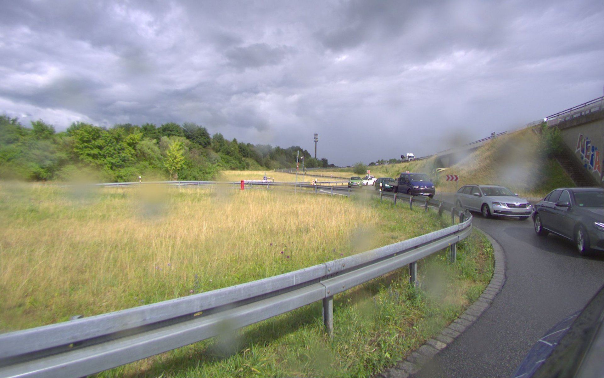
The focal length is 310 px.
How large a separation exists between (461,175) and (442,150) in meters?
49.8

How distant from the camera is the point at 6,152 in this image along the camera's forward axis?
43.7 metres

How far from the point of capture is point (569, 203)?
305 inches

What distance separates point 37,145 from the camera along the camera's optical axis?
44731mm

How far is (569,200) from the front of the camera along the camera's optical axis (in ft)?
25.5

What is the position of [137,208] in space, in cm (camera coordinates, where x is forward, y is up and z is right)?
(2000, -143, -1029)

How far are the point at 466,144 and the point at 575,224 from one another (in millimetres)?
60179

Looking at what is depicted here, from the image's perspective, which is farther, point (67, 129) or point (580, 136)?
point (67, 129)

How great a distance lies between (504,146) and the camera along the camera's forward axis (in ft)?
109

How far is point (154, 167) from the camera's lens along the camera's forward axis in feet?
163

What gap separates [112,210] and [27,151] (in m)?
37.8

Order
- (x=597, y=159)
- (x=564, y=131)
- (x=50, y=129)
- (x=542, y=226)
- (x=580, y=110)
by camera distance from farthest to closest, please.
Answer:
(x=50, y=129) → (x=564, y=131) → (x=580, y=110) → (x=597, y=159) → (x=542, y=226)

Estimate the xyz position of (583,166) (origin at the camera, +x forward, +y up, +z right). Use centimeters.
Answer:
(2578, 153, 2360)

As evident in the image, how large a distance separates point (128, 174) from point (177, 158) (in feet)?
23.7

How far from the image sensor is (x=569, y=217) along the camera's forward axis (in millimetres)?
7842

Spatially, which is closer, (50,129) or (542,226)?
(542,226)

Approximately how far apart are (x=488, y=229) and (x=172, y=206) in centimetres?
1792

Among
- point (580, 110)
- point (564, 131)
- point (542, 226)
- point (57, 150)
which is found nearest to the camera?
point (542, 226)

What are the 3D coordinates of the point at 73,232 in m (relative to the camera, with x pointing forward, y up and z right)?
(11.38, -1.65, -8.19)

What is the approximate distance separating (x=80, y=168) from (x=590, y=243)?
5667cm

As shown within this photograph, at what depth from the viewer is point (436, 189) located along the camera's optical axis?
95.0ft

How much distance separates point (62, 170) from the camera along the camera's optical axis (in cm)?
4445

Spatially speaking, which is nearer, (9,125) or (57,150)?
(57,150)
